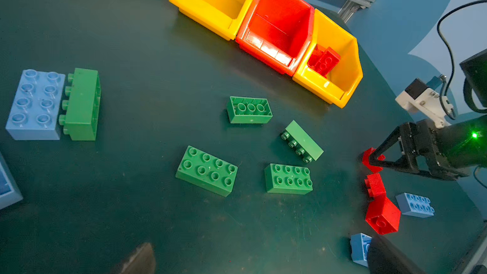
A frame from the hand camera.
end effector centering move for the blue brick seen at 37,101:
left 201 mm; up 20 mm
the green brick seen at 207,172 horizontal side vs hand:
left
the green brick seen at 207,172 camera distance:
238 mm
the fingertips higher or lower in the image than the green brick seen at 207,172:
lower
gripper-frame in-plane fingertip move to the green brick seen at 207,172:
left 52 mm; down 61 mm
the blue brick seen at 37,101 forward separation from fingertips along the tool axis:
127 mm
